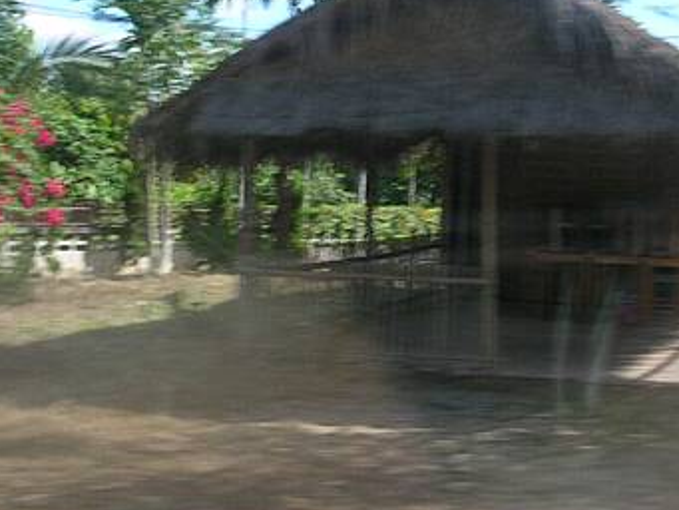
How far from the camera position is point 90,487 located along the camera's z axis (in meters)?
7.94

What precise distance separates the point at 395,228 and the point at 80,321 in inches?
461

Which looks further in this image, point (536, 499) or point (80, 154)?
point (80, 154)

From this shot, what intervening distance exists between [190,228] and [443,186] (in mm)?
4962

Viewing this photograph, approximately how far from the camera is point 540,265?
48.0 feet

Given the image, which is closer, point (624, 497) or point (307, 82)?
point (624, 497)

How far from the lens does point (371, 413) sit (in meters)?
10.2

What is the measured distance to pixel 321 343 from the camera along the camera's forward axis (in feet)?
41.3

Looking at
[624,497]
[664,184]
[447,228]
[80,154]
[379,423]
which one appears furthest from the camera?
[80,154]

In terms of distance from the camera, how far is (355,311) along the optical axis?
12911 mm

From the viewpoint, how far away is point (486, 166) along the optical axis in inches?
454

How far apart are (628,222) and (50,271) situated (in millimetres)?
8458

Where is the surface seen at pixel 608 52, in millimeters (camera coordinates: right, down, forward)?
(2458, -1849, 10533)

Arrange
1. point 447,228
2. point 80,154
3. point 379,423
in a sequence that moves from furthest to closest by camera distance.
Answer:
point 80,154 > point 447,228 > point 379,423

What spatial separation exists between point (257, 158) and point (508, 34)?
3375 millimetres

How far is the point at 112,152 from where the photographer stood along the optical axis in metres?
20.9

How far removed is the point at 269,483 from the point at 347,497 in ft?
2.03

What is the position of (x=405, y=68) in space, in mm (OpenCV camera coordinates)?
(649, -1841, 11516)

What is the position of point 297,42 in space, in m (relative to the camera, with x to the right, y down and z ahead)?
(-0.42, -2.16, 11.91)

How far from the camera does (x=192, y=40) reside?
19.4 m

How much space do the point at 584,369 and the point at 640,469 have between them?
3377mm

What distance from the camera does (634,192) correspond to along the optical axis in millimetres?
14583

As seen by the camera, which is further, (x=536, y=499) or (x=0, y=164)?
(x=0, y=164)
